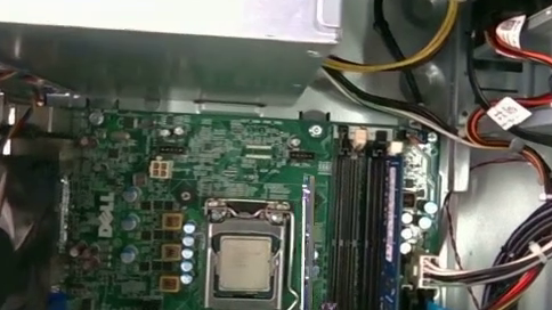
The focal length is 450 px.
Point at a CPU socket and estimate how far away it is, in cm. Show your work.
Position in the image: (249, 233)
Edge pixels: (207, 259), (284, 259)
Apparent span = 284 - 207 = 77 px
Physical span ~ 4.5 cm
Distance = focal length * physical span / apparent span = 450 * 4.5 / 77 = 26.3 cm
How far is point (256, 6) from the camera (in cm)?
13.4
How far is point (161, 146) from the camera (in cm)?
26.6
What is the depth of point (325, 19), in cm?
13.5
